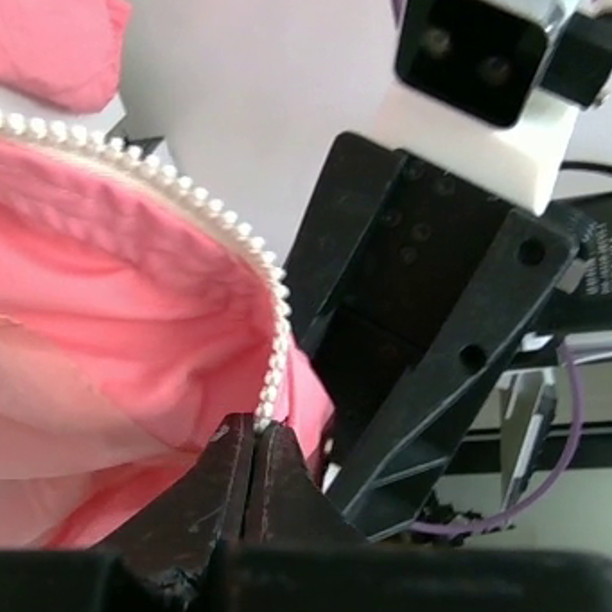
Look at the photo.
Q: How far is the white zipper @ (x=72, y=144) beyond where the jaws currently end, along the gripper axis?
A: 3.8 cm.
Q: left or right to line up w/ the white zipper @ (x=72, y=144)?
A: Left.
